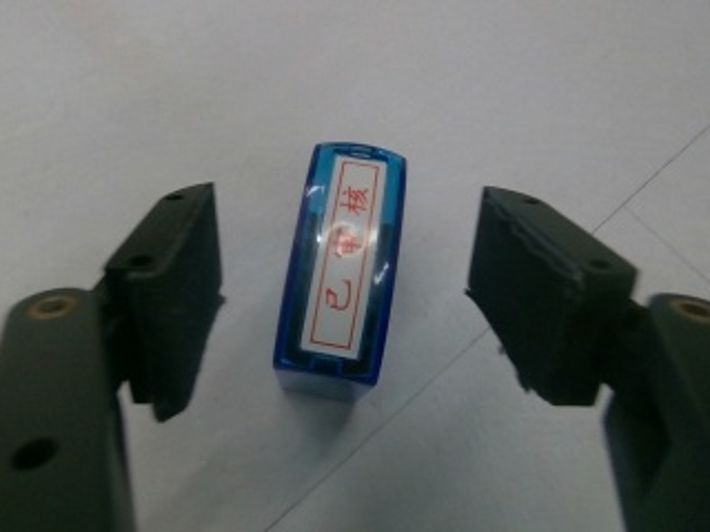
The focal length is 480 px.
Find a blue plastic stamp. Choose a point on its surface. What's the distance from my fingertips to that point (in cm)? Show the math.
Where the fingertips would meet: at (336, 245), depth ≈ 10.8 cm
Blue plastic stamp: at (342, 262), depth ≈ 11.0 cm
Forward = object depth - fingertip depth = 11.0 - 10.8 = 0.2 cm
Right of the fingertips ≈ 0.2 cm
Down from the fingertips ≈ 0.4 cm
Straight-line distance = √(forward² + right² + down²) = √(0.2² + 0.2² + 0.4²) = 0.5 cm
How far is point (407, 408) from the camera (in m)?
0.132
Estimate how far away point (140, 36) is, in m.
0.170
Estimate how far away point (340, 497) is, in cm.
12.4
